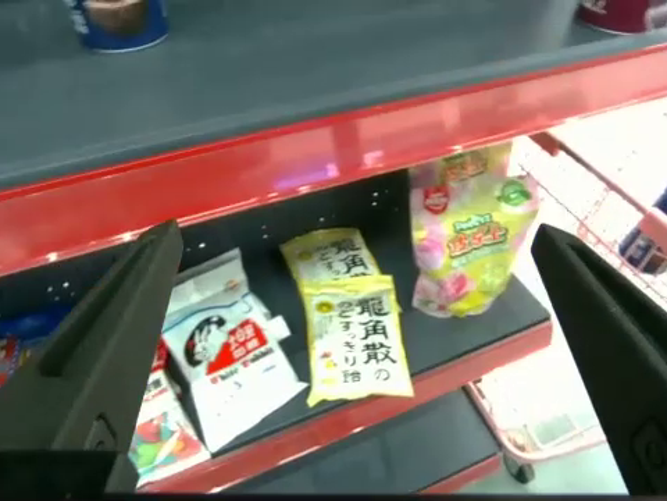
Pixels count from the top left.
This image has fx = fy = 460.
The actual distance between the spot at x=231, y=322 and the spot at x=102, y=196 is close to 37.5 centimetres.
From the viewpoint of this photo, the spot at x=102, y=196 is 23.2 centimetres away.
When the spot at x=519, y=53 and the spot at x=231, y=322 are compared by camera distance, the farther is the spot at x=231, y=322.
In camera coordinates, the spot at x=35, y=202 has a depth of 22.4 centimetres.
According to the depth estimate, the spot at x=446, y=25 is 34.4 centimetres from the camera.
